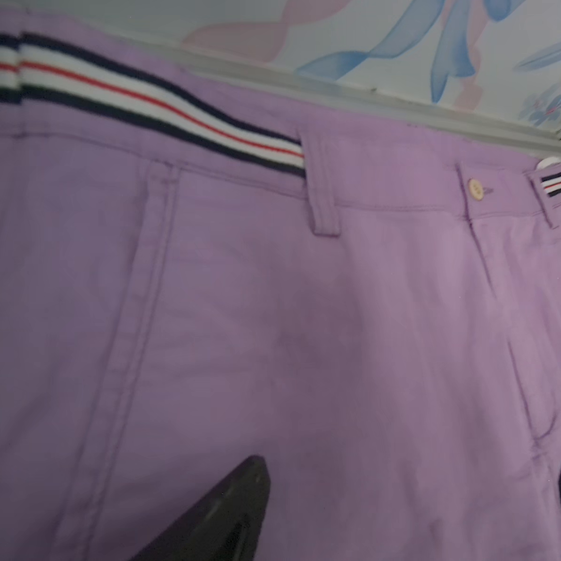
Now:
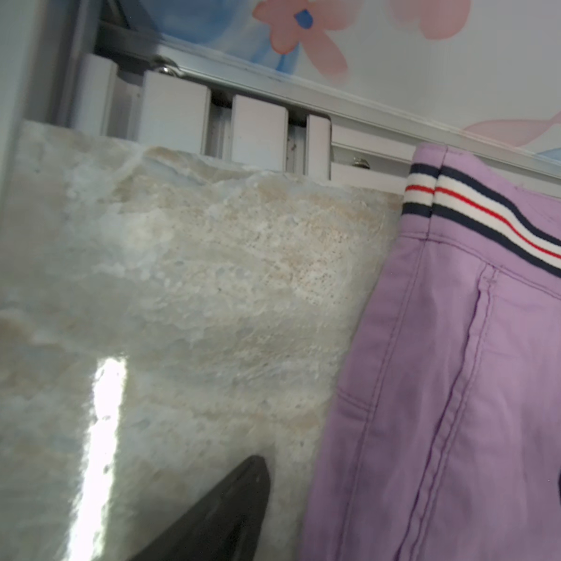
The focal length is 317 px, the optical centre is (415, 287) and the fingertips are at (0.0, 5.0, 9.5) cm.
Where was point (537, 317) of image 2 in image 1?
[257, 216]
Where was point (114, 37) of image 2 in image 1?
out of view
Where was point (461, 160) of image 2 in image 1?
[57, 26]
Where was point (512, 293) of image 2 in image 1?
[209, 193]
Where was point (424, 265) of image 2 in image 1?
[26, 167]
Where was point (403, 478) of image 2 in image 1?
[47, 440]
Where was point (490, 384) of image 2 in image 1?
[189, 296]
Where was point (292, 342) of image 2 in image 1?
out of view
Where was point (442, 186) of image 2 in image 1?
[30, 61]
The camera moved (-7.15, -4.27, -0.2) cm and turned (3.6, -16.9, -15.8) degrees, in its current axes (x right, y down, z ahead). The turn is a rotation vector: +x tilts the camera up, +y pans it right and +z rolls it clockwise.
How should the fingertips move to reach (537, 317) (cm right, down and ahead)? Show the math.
Same point in image 1: (257, 216)
Lens distortion: small
Without the rotation = (257, 216) rotated by (-3.6, 16.9, 15.8) degrees = (381, 217)
Shift in x = 381 - 537 = -156 px
Pixels from centre = 381 - 415 = -34 px
Depth = (focal length * move right - pixels from centre * move ahead) / shift = (317 * (-7.15) - (-34) * (-0.2)) / (-156) = (-2266.55 - 6.8) / (-156) = -2273.35 / (-156) = 14.6 cm
Right of the camera = (x - centre x) * depth / focal length = (537 - 415) * 14.6 / 317 = 5.6 cm
Down from the camera = (y - centre y) * depth / focal length = (317 - 287) * 14.6 / 317 = 1.4 cm
From the fingertips = (right, down, depth) - fingertips = (5.6, 1.4, 14.6) - (0.0, 5.0, 9.5) = (5.6, -3.6, 5.1) cm
Would closing now pinch that exact spot? no
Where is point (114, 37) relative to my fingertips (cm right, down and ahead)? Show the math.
Same point in image 1: out of view, so can't triangulate
Estimated depth ~ 13.7 cm
Right of the camera ~ -13.1 cm
Down from the camera ~ -10.2 cm
From the fingertips = (right, down, depth) - fingertips = (-13.1, -10.2, 13.7) - (0.0, 5.0, 9.5) = (-13.1, -15.2, 4.2) cm
Would closing now pinch that exact spot? no
